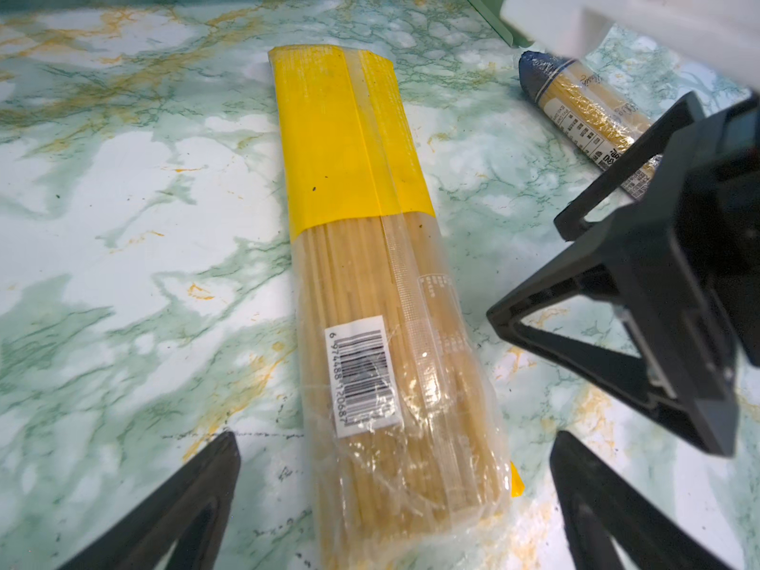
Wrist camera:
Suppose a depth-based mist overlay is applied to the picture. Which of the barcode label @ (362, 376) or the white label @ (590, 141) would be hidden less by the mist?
the barcode label
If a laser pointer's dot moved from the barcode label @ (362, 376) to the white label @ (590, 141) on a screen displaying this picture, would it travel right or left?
right
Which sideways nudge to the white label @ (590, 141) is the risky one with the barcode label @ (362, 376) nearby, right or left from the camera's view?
left
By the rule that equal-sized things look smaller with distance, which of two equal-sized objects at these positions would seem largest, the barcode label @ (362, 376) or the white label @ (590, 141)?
the barcode label
